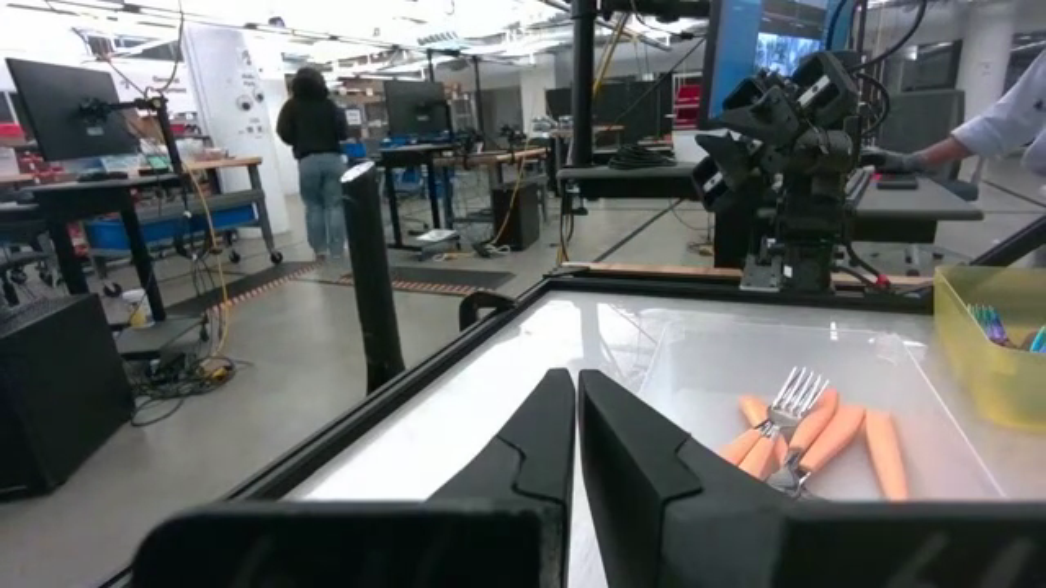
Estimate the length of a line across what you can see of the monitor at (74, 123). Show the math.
True span ≈ 42.9 cm
Edges: (69, 68), (78, 157)
Span in the image = sqrt((78 - 69)^2 + (157 - 68)^2) = 89 px
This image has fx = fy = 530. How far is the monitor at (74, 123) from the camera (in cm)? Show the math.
Distance = focal length * true span / span in the image = 530 * 42.9 / 89 = 255.5 cm
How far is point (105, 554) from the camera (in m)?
1.561
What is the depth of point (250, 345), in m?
3.108
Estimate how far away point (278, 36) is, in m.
5.397
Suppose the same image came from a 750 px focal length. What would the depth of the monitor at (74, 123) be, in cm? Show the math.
Distance = focal length * true span / span in the image = 750 * 42.9 / 89 = 361.5 cm
